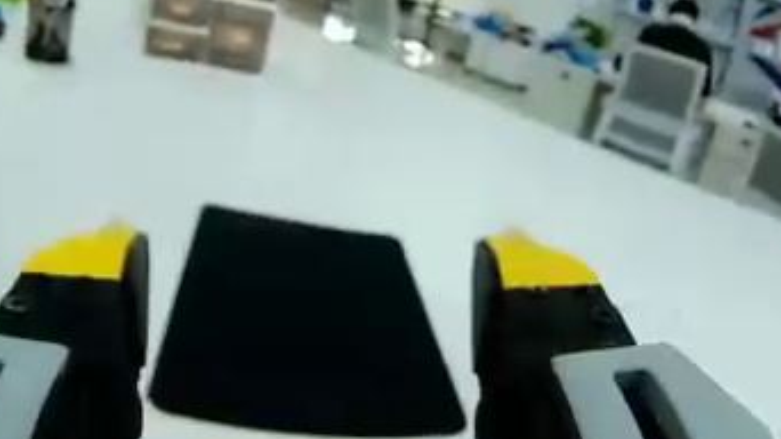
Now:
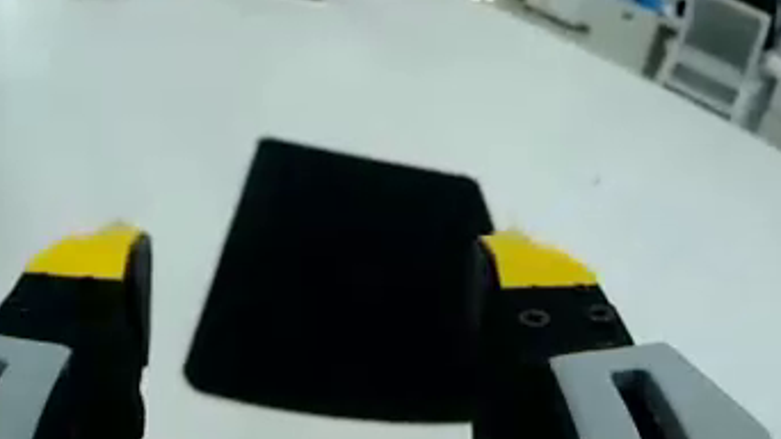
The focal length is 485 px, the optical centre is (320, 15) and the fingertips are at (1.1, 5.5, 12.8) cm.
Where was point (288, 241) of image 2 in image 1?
[233, 291]
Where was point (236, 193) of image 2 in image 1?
[185, 251]
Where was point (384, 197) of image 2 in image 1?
[318, 255]
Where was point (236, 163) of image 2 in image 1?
[183, 225]
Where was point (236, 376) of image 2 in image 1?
[199, 399]
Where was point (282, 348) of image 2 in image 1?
[235, 377]
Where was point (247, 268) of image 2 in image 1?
[199, 314]
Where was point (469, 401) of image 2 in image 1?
[424, 417]
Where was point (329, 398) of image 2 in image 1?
[289, 418]
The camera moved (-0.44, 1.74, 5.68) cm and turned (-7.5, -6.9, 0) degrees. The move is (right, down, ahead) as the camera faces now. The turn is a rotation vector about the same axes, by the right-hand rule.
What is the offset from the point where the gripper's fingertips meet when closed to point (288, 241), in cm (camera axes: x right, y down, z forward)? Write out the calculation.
In image 1: (233, 291)
Lens distortion: too large to triangulate
Depth ≈ 30.2 cm
Right of the camera ≈ -2.1 cm
Down from the camera ≈ 15.2 cm
From the fingertips = (right, down, depth) - fingertips = (-2.1, 15.2, 30.2) - (1.1, 5.5, 12.8) = (-3.2, 9.7, 17.4) cm
Would the fingertips close on that exact spot? no
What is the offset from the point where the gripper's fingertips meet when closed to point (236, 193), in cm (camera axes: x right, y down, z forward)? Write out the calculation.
In image 1: (185, 251)
Lens distortion: too large to triangulate
Depth ≈ 33.9 cm
Right of the camera ≈ -6.2 cm
Down from the camera ≈ 13.2 cm
From the fingertips = (right, down, depth) - fingertips = (-6.2, 13.2, 33.9) - (1.1, 5.5, 12.8) = (-7.3, 7.7, 21.1) cm
Would the fingertips close on that exact spot? no
